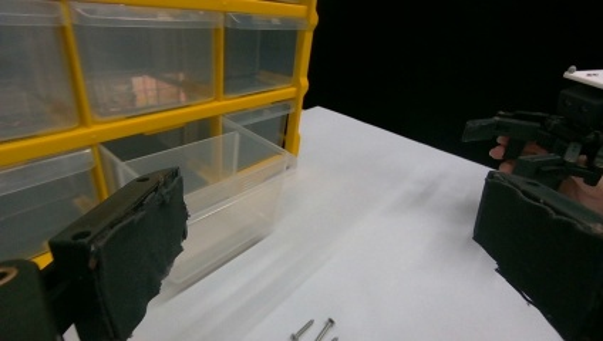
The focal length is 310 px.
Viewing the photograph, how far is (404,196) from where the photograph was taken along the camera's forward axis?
428mm

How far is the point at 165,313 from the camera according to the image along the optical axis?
0.772 ft

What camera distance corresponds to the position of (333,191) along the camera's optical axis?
1.371ft

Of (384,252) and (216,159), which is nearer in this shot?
(216,159)

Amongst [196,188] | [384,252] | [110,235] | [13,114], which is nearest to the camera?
[110,235]

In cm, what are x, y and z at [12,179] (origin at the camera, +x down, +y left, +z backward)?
(0.6, 18.4, -19.4)

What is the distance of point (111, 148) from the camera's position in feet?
0.82

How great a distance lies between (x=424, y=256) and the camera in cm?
33.0

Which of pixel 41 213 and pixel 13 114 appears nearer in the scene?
pixel 13 114

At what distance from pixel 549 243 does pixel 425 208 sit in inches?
14.27

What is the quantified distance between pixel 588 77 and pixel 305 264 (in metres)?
0.34

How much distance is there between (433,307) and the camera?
0.27 meters

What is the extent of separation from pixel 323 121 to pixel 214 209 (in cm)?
46.5

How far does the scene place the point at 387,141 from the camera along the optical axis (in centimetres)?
59.6

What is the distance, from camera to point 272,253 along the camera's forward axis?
30.4 cm

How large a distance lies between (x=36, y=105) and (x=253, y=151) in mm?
162

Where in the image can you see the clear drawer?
[215,186]

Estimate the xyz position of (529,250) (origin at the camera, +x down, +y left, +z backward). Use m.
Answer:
(0.019, -0.055, -0.073)
